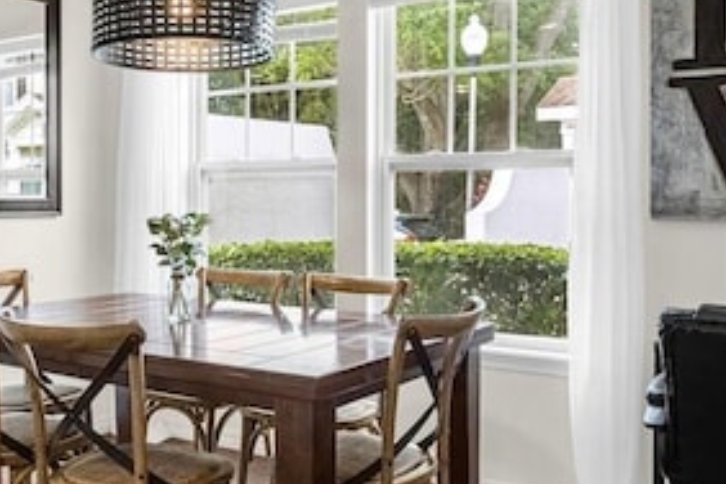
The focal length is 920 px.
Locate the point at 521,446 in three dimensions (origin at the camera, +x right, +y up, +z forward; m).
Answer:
(0.62, -0.81, 3.78)

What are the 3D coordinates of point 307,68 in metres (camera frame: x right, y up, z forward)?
(-0.27, 0.83, 4.39)

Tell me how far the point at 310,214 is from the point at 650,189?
161 centimetres

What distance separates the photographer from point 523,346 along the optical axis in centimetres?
385

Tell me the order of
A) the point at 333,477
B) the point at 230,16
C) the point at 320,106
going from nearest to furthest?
the point at 333,477 < the point at 230,16 < the point at 320,106

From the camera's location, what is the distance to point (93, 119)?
4699 mm

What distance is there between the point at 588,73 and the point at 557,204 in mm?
582

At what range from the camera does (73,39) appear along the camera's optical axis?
4.51m

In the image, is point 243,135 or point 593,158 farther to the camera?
point 243,135

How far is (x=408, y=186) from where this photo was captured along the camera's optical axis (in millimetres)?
4139

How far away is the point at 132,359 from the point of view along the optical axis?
7.24ft

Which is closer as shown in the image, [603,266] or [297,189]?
[603,266]

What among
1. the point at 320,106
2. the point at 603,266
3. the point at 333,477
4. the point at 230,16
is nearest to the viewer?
the point at 333,477

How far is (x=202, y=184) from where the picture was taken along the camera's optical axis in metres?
4.74

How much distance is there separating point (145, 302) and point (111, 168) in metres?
1.38

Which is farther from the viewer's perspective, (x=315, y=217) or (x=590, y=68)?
(x=315, y=217)

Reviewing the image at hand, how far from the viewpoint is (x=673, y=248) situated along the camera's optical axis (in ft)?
11.3

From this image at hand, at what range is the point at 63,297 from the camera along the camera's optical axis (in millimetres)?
4528

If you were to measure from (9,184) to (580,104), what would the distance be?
2601mm

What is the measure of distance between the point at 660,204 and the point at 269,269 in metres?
1.92

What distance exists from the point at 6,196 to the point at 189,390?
2268 millimetres

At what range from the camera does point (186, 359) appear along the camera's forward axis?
7.98 feet

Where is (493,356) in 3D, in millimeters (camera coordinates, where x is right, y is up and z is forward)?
(515, -461, 3818)
